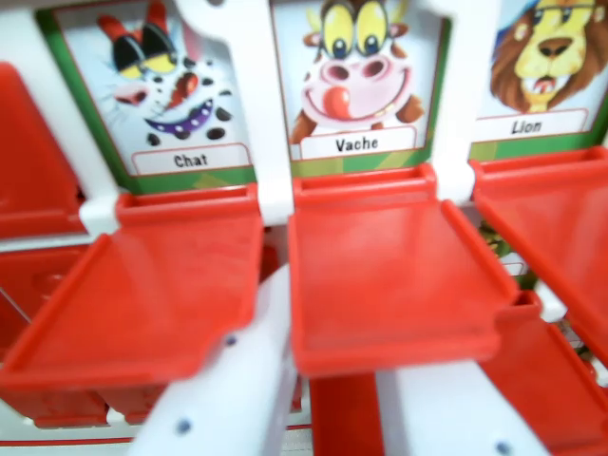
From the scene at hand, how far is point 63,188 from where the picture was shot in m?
0.06

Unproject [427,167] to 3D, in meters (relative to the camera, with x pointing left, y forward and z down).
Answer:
(-0.022, 0.059, -0.009)

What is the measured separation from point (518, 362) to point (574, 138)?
0.05 m

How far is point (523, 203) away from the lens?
0.06 metres

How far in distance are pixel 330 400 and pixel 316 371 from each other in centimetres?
4.2

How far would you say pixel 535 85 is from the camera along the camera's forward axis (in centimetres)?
5.7

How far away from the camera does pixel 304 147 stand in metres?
0.06

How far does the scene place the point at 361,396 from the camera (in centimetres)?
7.0

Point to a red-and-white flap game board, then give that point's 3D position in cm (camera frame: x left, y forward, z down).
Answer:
[261, 114], at (0.7, 5.3, -1.6)

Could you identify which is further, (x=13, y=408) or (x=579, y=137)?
(x=13, y=408)

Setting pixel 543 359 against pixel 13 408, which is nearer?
pixel 543 359

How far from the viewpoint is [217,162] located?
0.06 meters

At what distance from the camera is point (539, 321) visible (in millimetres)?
80

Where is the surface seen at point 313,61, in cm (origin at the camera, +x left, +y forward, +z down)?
(-0.1, 5.3, -2.5)

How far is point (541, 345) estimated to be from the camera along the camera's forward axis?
0.08 metres

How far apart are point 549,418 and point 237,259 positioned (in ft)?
0.23

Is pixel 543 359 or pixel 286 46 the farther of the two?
pixel 543 359
